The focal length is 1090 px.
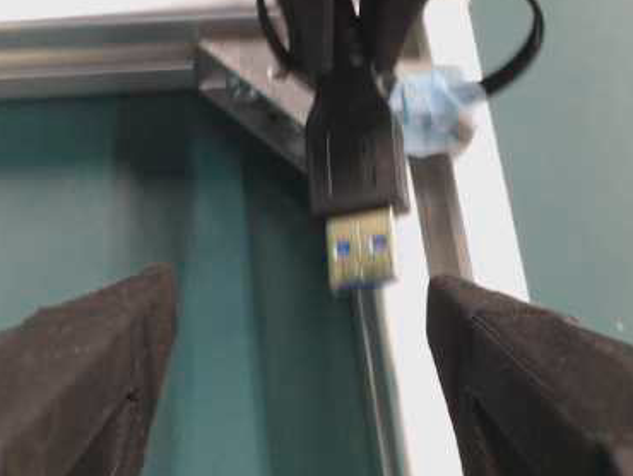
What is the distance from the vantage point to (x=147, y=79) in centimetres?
24.6

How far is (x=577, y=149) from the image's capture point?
258 mm

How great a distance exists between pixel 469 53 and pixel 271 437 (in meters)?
0.088

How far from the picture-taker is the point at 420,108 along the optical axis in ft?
0.706

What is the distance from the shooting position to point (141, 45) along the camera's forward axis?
23.5cm

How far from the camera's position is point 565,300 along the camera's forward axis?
241 millimetres

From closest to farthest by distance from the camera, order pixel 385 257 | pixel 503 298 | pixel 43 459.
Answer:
pixel 43 459, pixel 503 298, pixel 385 257

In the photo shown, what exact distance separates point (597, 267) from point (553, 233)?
12mm

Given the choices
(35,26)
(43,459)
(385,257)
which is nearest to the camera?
(43,459)

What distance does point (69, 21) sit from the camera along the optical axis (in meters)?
0.225

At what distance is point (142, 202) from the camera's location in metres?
0.241

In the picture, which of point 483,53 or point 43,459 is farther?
point 483,53

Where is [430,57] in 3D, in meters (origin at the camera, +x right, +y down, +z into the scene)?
(0.023, -0.037, 0.224)

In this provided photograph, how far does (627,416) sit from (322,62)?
10.3 cm

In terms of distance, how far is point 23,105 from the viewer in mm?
249

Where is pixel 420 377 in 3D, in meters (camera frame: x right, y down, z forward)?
(0.019, 0.026, 0.203)

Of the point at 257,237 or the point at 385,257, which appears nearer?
the point at 385,257

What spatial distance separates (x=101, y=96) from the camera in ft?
0.826

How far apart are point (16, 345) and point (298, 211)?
0.131 meters

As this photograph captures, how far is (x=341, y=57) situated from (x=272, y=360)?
6.8 cm

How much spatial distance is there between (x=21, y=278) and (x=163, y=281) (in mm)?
88

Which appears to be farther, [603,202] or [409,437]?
[603,202]

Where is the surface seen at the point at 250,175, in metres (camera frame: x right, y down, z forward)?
(-0.015, -0.014, 0.246)
